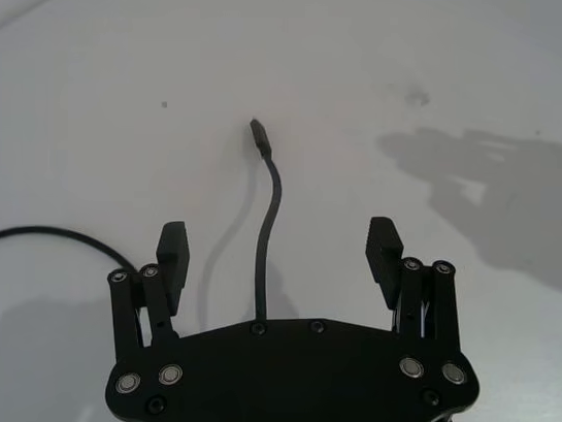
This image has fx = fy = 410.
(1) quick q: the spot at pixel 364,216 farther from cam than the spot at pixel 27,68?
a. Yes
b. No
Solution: b. No
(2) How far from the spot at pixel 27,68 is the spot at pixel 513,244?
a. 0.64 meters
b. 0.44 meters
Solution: b. 0.44 meters
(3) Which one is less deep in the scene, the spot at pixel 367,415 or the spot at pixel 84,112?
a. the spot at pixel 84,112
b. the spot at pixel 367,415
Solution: b. the spot at pixel 367,415
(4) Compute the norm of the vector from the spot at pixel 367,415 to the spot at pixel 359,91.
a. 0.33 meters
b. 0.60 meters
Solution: a. 0.33 meters
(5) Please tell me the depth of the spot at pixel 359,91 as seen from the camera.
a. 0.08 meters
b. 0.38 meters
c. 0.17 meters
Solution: b. 0.38 meters
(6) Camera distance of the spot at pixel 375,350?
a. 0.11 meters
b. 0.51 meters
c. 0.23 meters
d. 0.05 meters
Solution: a. 0.11 meters
